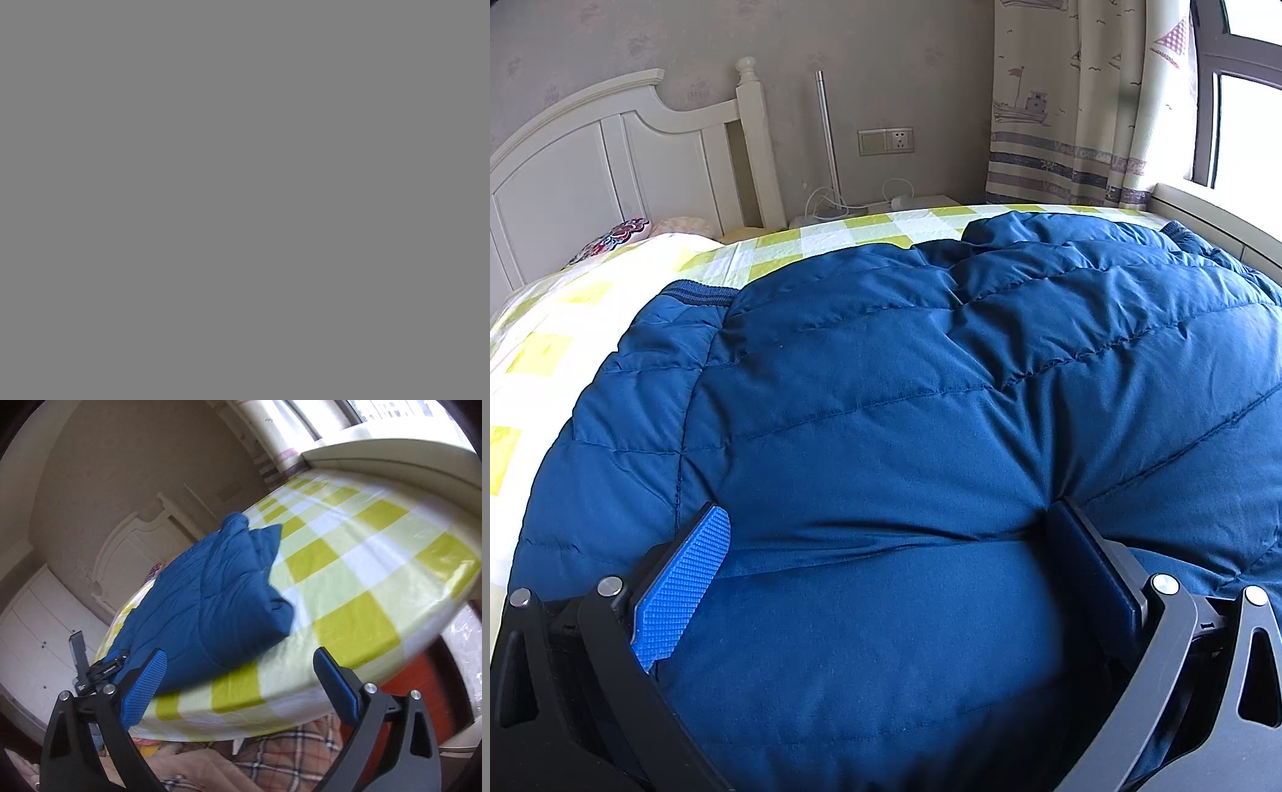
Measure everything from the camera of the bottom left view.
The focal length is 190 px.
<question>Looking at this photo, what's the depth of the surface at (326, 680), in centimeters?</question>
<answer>9.1 cm from the camera.</answer>
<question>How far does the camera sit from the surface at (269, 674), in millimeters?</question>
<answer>I'd estimate 146 mm.</answer>
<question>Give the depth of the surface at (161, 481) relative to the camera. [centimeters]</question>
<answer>About 108.7 cm from the camera.</answer>
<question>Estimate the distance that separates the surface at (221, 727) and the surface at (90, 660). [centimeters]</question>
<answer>I'd say 246.6 cm.</answer>
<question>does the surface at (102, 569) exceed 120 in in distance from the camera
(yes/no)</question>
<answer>no</answer>
